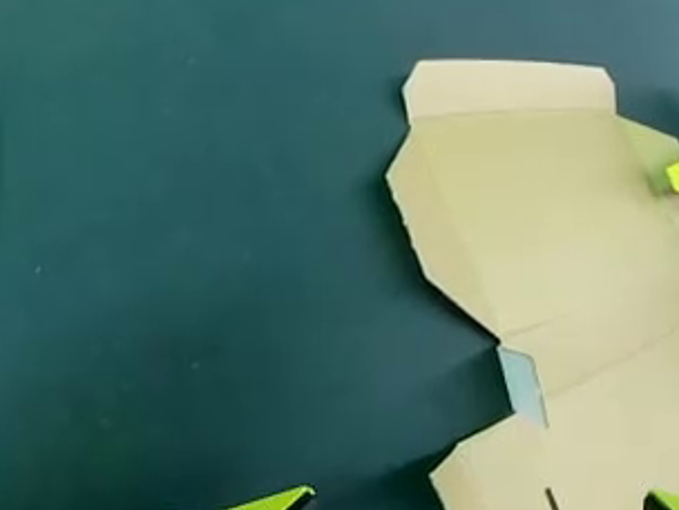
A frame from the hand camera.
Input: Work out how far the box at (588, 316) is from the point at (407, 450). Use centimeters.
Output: Roughly 13.8 centimeters.
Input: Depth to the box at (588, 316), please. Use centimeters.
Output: Roughly 25.1 centimeters.
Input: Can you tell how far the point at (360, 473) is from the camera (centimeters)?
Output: Roughly 20.2 centimeters.
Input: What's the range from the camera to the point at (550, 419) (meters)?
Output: Roughly 0.224 meters.
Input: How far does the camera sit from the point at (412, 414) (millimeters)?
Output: Roughly 216 millimeters.
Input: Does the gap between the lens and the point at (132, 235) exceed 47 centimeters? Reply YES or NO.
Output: NO.
